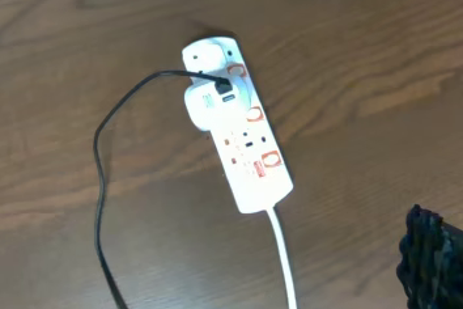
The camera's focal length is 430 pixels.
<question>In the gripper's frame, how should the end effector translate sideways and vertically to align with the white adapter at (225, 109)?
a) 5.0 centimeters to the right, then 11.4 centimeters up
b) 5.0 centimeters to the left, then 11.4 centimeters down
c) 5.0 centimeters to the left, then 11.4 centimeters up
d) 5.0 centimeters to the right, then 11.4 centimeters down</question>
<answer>d) 5.0 centimeters to the right, then 11.4 centimeters down</answer>
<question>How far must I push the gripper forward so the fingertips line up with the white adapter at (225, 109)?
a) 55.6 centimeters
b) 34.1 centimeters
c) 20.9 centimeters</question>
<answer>b) 34.1 centimeters</answer>
